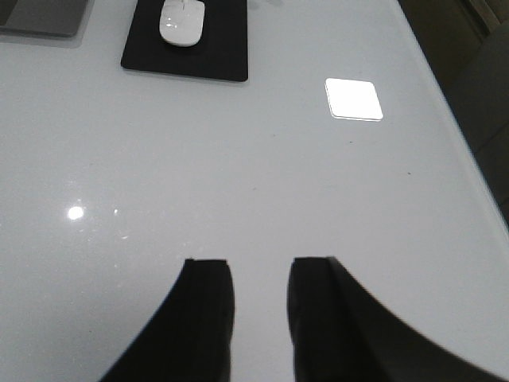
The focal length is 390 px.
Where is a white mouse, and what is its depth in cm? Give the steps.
Pixel: (181, 21)
Endpoints: (159, 23), (203, 23)
Size in the image = 203 − 159 = 44 px
Physical size ≈ 5.9 cm
Depth = focal length × physical size ÷ size in the image = 390 × 5.9 ÷ 44 = 52.3 cm
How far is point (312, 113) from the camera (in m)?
0.507
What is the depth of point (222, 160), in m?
0.439
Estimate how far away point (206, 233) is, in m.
0.384
